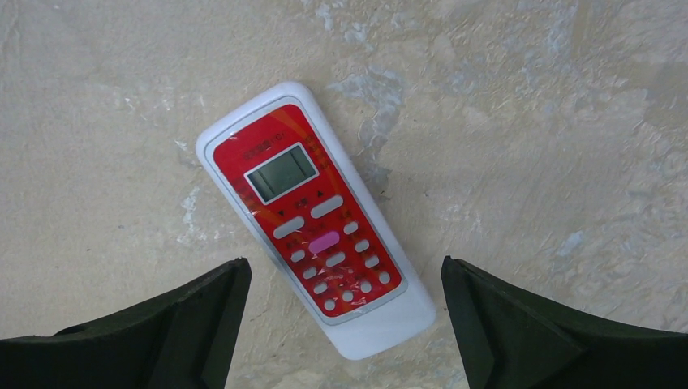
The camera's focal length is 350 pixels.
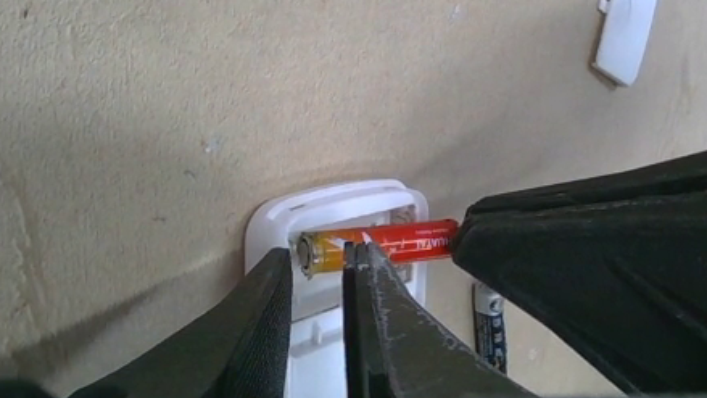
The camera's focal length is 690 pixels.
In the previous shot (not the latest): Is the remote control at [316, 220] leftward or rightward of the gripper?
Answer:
Left.
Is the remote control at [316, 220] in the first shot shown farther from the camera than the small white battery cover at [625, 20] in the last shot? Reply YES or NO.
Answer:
NO.
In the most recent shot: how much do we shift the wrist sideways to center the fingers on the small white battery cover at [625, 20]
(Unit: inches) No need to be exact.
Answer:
Right: 5 inches.
